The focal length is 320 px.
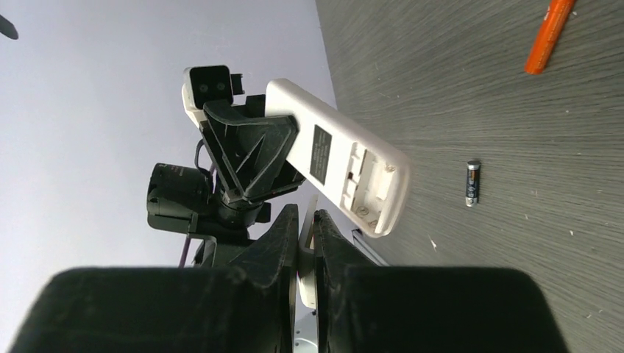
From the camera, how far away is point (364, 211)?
18.0 centimetres

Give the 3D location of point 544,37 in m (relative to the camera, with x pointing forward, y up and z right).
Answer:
(0.180, 0.080, 0.132)

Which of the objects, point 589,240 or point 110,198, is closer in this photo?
point 589,240

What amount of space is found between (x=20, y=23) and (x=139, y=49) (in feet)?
0.712

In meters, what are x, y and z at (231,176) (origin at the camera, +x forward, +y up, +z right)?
(0.274, 0.001, -0.071)

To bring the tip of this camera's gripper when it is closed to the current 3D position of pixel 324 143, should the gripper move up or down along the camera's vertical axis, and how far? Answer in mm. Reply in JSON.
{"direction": "up", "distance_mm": 38}

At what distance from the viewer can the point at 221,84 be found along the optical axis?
32.7cm

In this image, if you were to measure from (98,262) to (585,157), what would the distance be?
854mm

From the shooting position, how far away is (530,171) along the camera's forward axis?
8.75 inches

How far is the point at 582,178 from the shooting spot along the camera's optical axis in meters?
0.186

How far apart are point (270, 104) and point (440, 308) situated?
21.8cm

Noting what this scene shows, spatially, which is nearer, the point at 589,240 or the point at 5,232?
the point at 589,240

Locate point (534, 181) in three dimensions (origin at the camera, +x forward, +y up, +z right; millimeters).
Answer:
(221, -3, 154)

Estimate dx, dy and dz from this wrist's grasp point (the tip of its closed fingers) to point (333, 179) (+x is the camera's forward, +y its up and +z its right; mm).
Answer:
(46, 16, 15)

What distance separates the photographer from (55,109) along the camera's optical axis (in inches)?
25.82

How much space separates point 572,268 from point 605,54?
0.438ft

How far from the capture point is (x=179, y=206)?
0.335m

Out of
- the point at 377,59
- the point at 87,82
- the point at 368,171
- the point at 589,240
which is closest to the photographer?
the point at 368,171

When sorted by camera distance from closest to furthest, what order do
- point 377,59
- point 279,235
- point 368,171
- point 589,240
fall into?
point 279,235, point 368,171, point 589,240, point 377,59

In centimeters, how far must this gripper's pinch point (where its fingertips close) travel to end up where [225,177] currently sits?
14.6

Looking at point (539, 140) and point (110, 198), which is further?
point (110, 198)

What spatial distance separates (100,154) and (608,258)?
811 millimetres

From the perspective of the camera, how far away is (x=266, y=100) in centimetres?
23.6

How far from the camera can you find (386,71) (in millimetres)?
407

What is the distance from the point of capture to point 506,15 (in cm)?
21.1

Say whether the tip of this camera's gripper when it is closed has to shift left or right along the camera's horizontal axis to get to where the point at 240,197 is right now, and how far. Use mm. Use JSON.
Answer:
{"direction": "left", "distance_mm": 58}

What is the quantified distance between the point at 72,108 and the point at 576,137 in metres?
0.824
